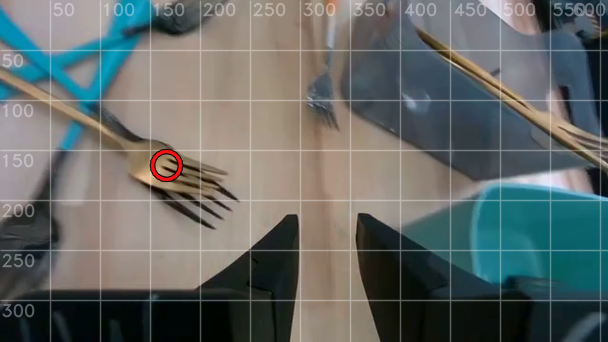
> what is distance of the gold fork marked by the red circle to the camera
6.6in
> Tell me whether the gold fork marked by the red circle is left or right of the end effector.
left
